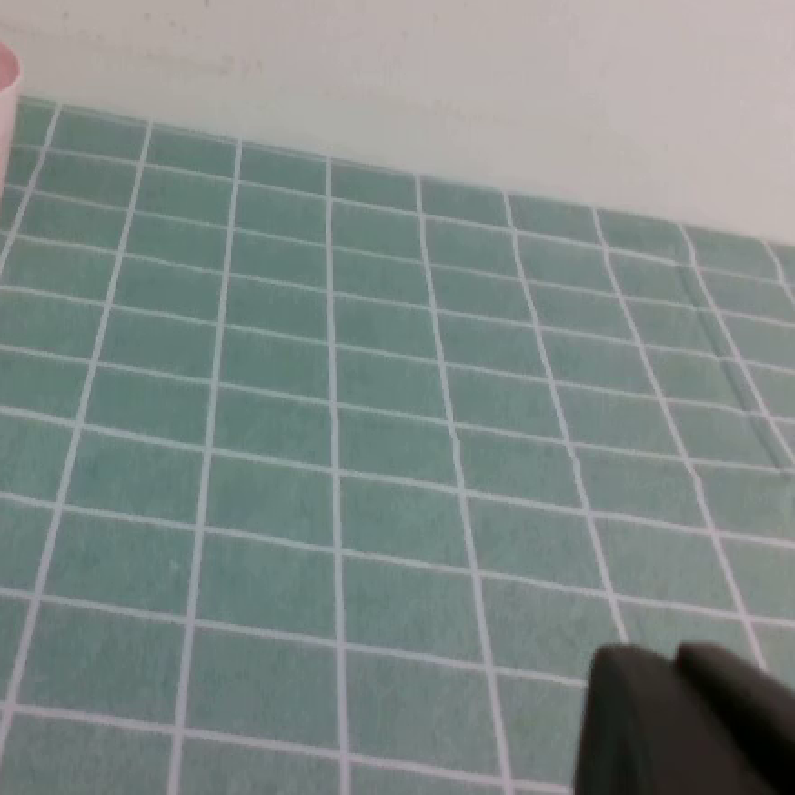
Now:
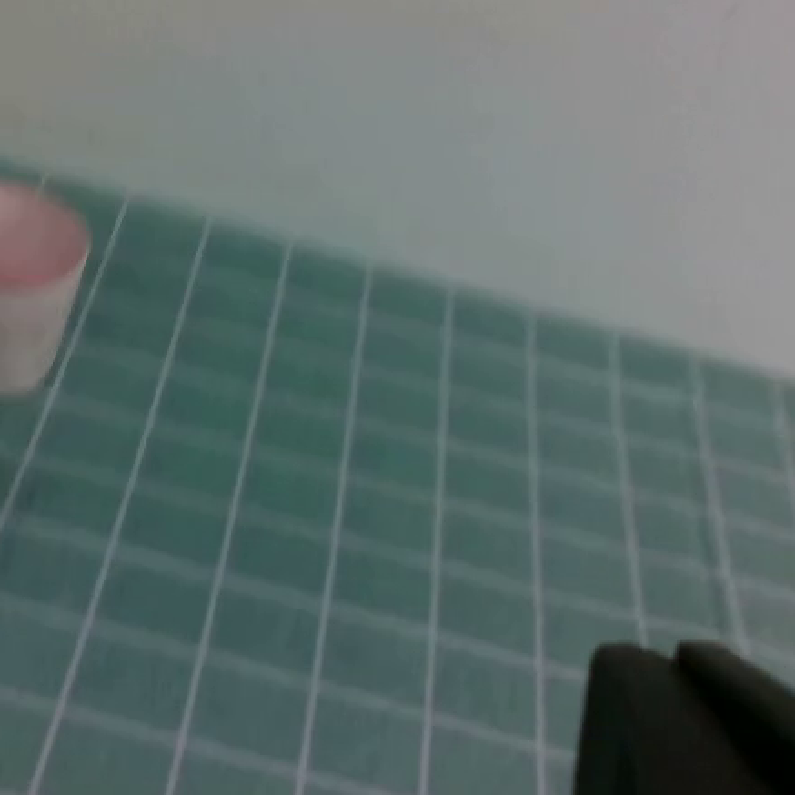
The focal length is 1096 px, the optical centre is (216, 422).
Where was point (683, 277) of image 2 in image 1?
[657, 139]
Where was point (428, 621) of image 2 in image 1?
[454, 481]
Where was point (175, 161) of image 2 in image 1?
[102, 64]
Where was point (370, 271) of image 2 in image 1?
[329, 167]
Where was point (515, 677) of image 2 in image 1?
[562, 528]
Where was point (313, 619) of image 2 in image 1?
[324, 484]
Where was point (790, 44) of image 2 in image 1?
out of view
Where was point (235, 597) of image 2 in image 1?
[230, 466]
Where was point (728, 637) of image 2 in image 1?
[782, 477]
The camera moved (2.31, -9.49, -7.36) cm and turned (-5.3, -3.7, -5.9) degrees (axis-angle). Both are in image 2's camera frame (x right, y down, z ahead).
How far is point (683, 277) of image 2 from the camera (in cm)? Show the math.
Match in image 1: (657, 139)
Lens distortion: small
Corrected for the turn = (657, 139) rotated by (5.3, 3.7, 5.9) degrees = (789, 72)
Shift in y = 72 - 277 = -205 px
Pixels from centre = 72 - 422 = -350 px
Depth = (focal length × move down - pixels from centre × move ahead) / shift = (1096 × (-9.49) - (-350) × (-7.36)) / (-205) = (-10401.04 - 2576) / (-205) = -12977.04 / (-205) = 63.3 cm
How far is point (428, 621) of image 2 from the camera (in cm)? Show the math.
Match in image 1: (454, 481)
Lens distortion: small
Corrected for the turn = (454, 481) rotated by (5.3, 3.7, 5.9) degrees = (526, 408)
Shift in y = 408 - 621 = -213 px
Pixels from centre = 408 - 422 = -14 px
Depth = (focal length × move down - pixels from centre × move ahead) / shift = (1096 × (-9.49) - (-14) × (-7.36)) / (-213) = (-10401.04 - 103.04) / (-213) = -10504.08 / (-213) = 49.3 cm
